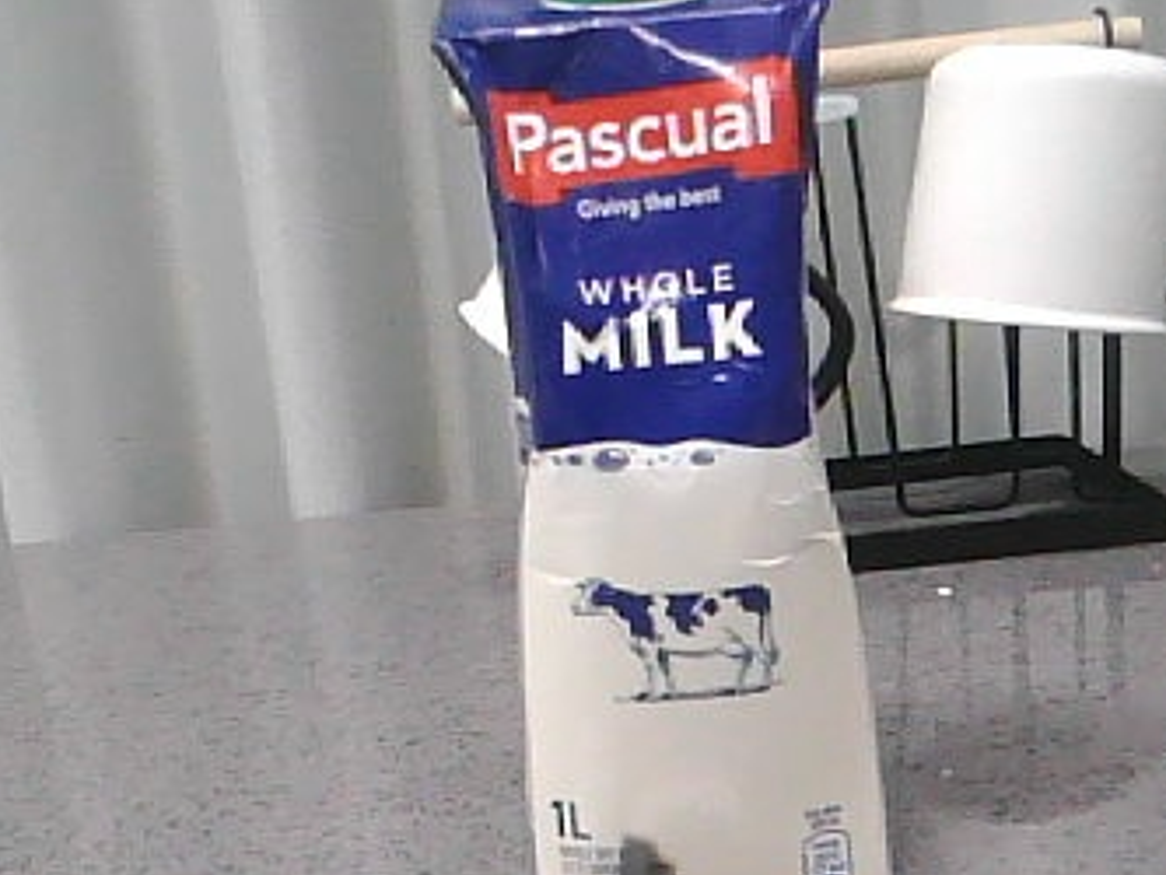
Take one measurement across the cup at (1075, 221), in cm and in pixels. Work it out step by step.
Physical size ≈ 8.6 cm
Edge pixels: (1064, 326), (1093, 51)
Size in pixels = √((1093 - 1064)² + (326 - 51)²) = 277 px
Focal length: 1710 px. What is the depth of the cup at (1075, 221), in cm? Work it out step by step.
Distance from the camera = focal length · physical size / size in pixels = 1710 · 8.6 / 277 = 53.1 cm
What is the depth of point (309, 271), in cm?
75.5
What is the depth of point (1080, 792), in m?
0.418
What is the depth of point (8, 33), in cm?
72.8
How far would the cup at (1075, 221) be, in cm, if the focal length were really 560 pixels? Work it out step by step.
Distance from the camera = focal length · physical size / size in pixels = 560 · 8.6 / 277 = 17.4 cm
